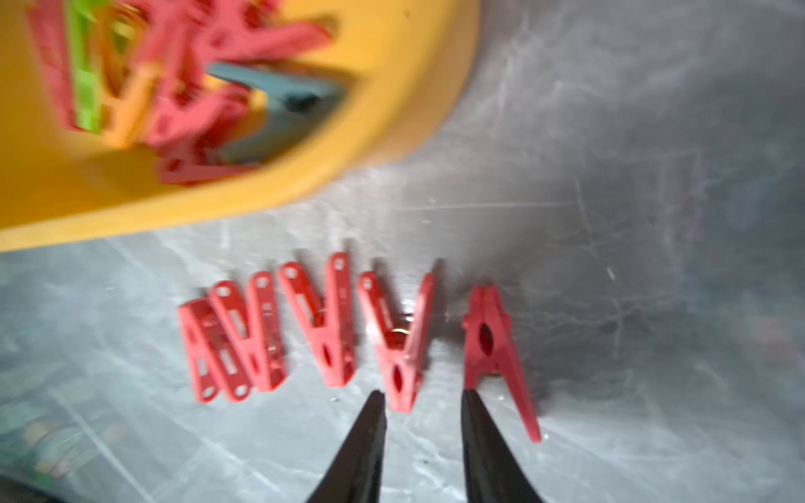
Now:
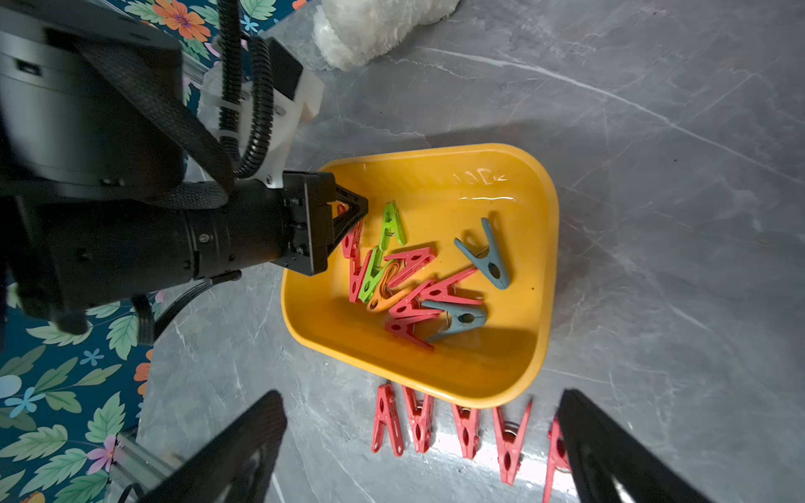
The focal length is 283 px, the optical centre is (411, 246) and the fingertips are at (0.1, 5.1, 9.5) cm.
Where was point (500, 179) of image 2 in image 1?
out of view
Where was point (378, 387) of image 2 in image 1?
[181, 307]
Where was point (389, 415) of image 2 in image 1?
[209, 347]
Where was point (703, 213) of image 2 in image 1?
out of view
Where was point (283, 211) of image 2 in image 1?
out of view
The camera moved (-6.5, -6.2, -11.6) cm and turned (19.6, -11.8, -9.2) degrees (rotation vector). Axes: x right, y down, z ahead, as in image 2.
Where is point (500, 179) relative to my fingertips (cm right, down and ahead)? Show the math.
In image 1: out of view, so can't triangulate
Depth: about 22.8 cm
Right of the camera: about 7.2 cm
Down from the camera: about -5.0 cm
From the fingertips = (right, down, depth) - fingertips = (7.2, -5.0, 22.8) - (0.1, 5.1, 9.5) = (7.1, -10.1, 13.3) cm
Between the fingers? no
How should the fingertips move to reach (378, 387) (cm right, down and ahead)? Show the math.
In image 1: (181, 307)
Lens distortion: small
Without the rotation = (181, 307) rotated by (-19.6, 11.8, 9.2) degrees = (233, 369)
Disparity in x = 233 - 378 = -145 px
Pixels from centre = 233 - 411 = -178 px
Depth = (focal length * move right - pixels from centre * move ahead) / disparity = (283 * (-6.5) - (-178) * (-11.6)) / (-145) = (-1839.5 - 2064.8) / (-145) = -3904.3 / (-145) = 26.9 cm
Right of the camera: about -3.2 cm
Down from the camera: about 12.6 cm
From the fingertips = (right, down, depth) - fingertips = (-3.2, 12.6, 26.9) - (0.1, 5.1, 9.5) = (-3.3, 7.5, 17.4) cm
Between the fingers? no
